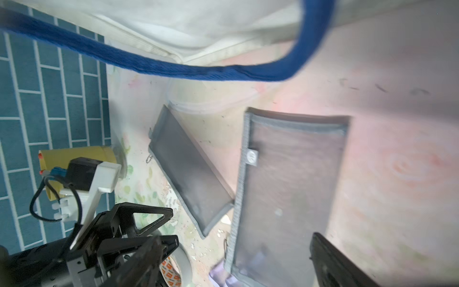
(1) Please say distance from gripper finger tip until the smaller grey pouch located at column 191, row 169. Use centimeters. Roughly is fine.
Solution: Estimated at 23 cm.
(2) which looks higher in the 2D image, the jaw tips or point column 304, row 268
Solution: The jaw tips are higher in the 2D image.
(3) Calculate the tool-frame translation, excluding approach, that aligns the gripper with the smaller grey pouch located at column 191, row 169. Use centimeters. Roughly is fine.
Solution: It's 8 cm to the left and 8 cm down.
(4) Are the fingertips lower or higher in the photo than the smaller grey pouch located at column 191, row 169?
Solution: In the photo, the fingertips appear lower than the smaller grey pouch located at column 191, row 169.
